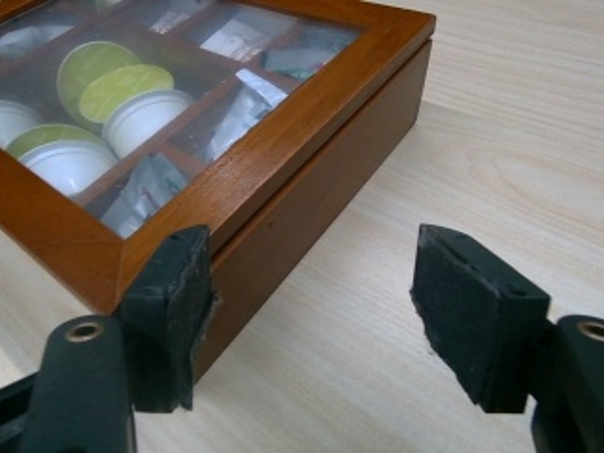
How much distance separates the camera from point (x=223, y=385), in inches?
6 in
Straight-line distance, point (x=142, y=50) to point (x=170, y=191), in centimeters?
12 cm
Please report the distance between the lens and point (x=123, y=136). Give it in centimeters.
18 cm
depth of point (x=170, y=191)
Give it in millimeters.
150 mm
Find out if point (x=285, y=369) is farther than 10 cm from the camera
Yes
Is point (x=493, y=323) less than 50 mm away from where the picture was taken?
No
